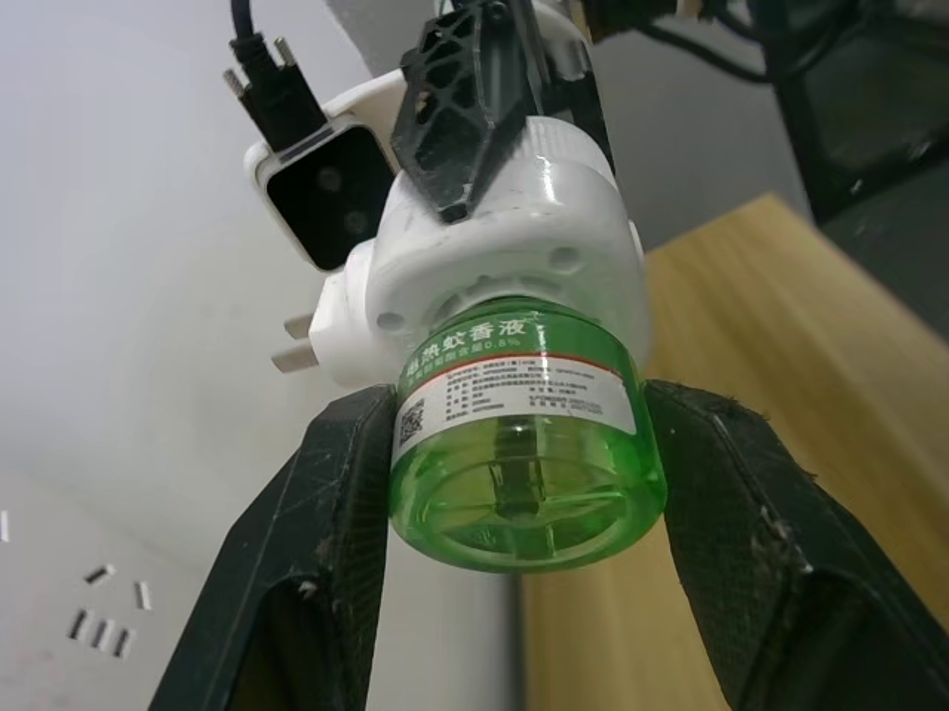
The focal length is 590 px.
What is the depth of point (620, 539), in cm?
8.8
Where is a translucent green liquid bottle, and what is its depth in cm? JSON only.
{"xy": [565, 489], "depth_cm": 7.9}
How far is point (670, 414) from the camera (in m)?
0.085
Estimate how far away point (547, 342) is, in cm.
8.2
